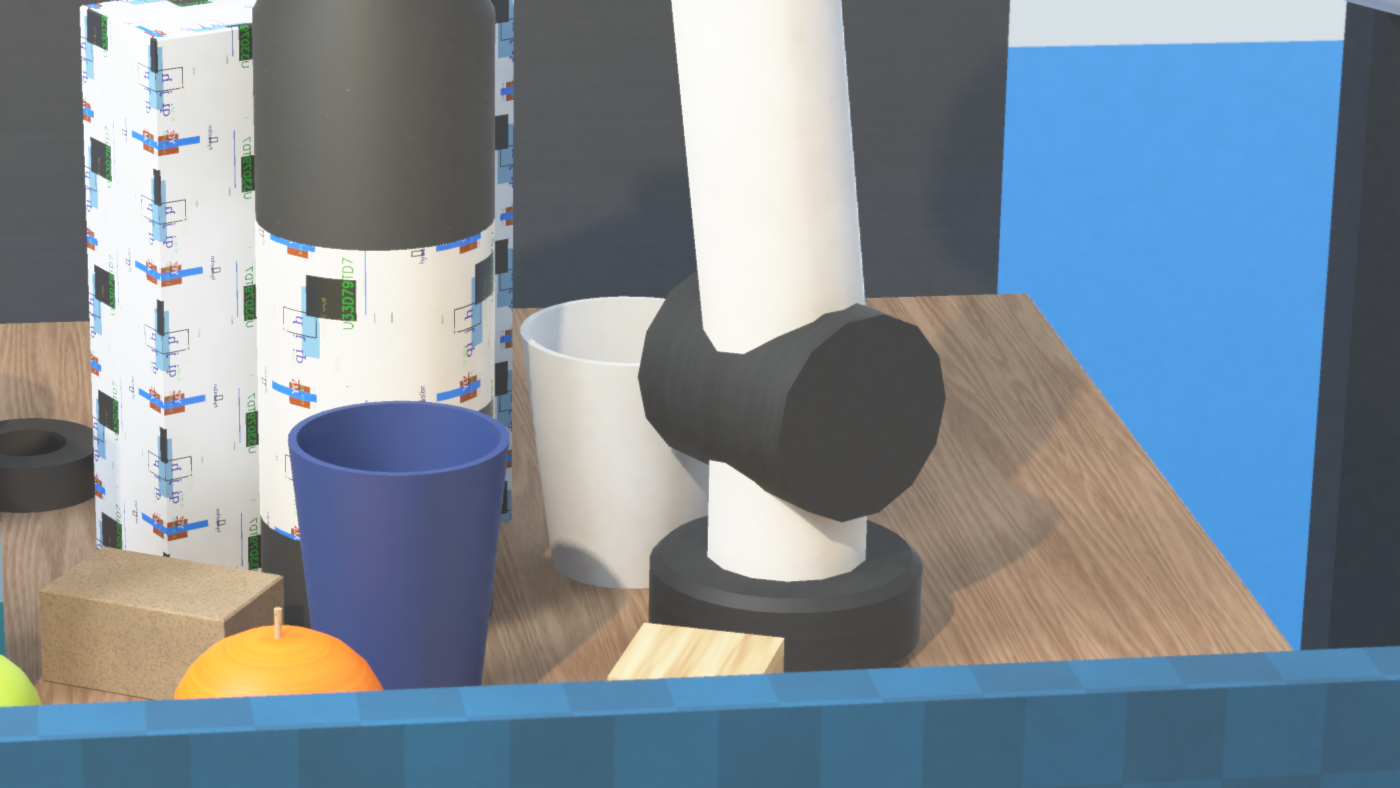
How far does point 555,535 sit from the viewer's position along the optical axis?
1609 mm

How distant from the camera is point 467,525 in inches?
55.77

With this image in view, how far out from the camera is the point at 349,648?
137.9 cm

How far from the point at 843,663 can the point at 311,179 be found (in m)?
0.26

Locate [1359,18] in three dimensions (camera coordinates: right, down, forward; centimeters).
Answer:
(46.8, -26.6, 294.2)

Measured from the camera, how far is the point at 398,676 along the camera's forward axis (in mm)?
1430

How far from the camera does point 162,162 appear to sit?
5.008ft

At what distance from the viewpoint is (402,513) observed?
4.605 ft

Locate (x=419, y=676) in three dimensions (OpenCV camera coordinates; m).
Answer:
(-0.097, 0.097, 1.431)

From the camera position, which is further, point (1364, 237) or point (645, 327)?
point (1364, 237)

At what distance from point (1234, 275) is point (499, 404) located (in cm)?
360.8

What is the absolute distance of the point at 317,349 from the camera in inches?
59.14

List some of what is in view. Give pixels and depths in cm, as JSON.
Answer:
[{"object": "box", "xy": [145, 619], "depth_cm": 147.9}]

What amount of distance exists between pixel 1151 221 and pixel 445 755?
4499mm

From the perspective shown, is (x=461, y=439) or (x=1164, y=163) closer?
(x=461, y=439)

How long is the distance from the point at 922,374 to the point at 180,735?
0.61m

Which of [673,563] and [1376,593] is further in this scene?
[1376,593]

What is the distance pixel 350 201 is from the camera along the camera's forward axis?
1.48 m
